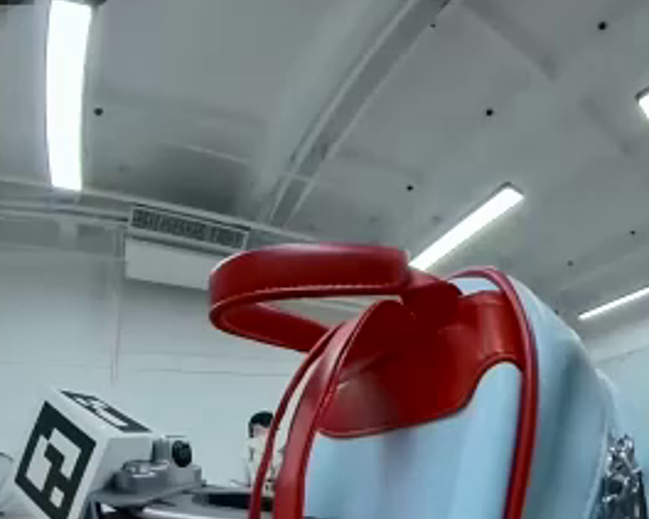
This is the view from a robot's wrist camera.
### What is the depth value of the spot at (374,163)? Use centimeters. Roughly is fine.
356

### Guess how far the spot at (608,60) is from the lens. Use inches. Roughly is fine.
91

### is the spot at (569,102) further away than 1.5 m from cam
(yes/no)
Yes

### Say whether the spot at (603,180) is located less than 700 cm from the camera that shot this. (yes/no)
Yes

